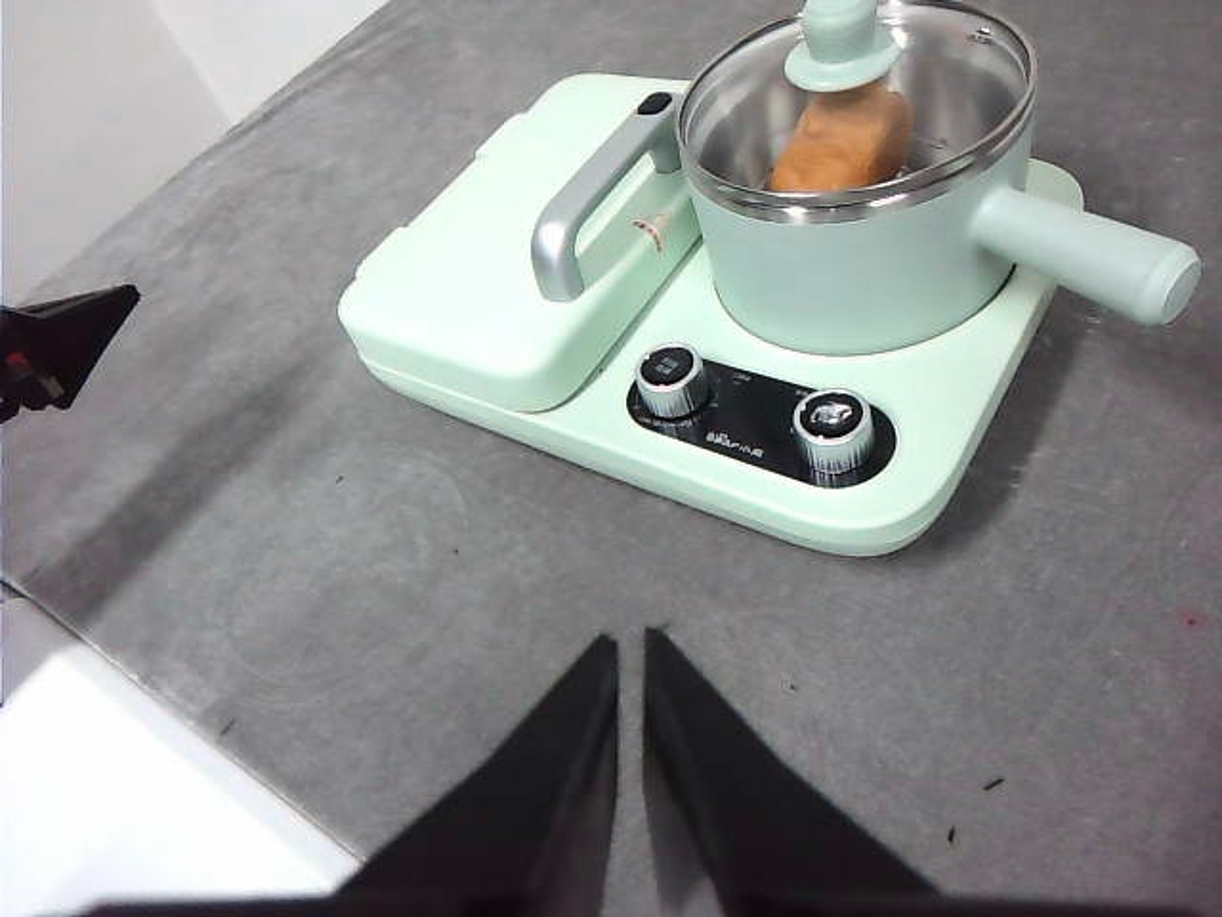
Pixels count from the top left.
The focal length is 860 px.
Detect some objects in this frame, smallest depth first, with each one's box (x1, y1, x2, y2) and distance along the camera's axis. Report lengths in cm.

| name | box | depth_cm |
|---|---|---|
| mint green pot | [678, 0, 1201, 355] | 36.9 |
| brown bread | [769, 80, 913, 193] | 38.6 |
| mint green electric cooker | [340, 0, 1201, 556] | 44.7 |

